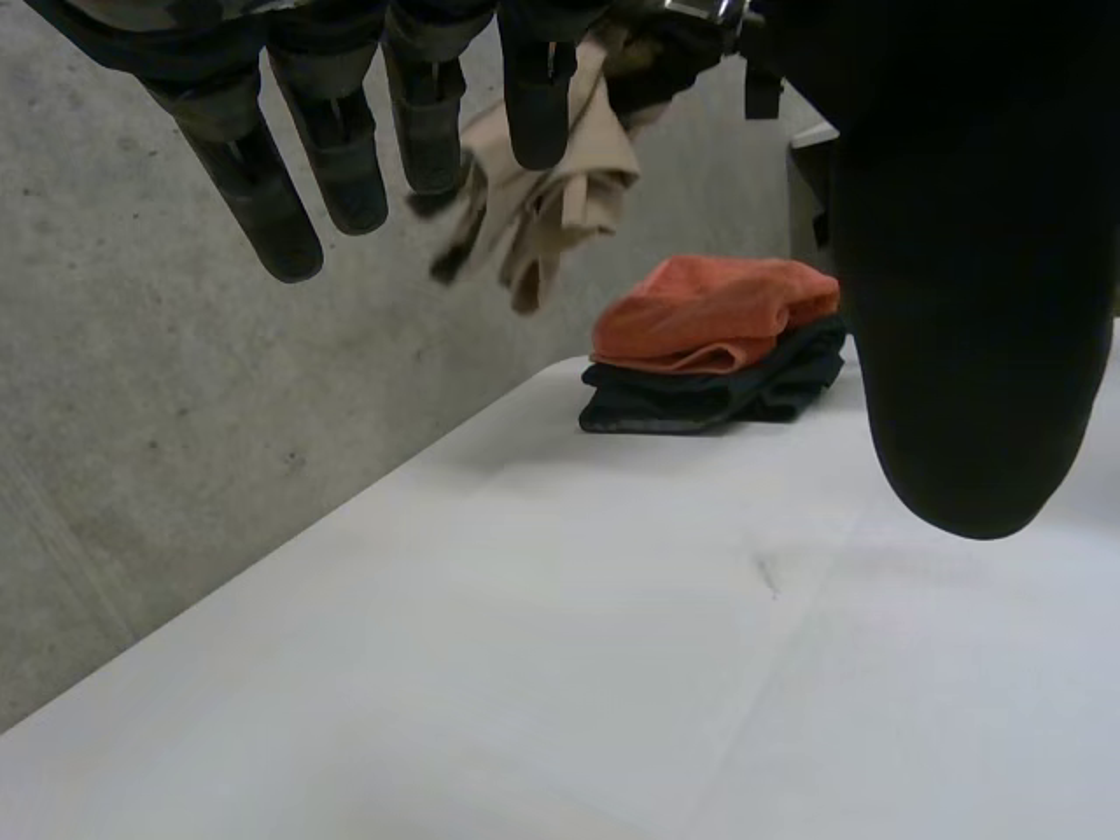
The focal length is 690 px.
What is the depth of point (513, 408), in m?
0.89
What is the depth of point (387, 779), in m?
0.37
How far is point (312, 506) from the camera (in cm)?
74.7
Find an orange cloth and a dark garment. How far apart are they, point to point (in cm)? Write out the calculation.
Orange cloth: at (706, 314), depth ~ 62.2 cm
Dark garment: at (767, 392), depth ~ 60.9 cm
Difference in the image plane ~ 8.8 cm
Depth difference = 62.2 - 60.9 = 1.3 cm
Total distance = sqrt(difference in the image plane**2 + depth difference**2) = sqrt(8.8**2 + 1.3**2) = 8.9 cm
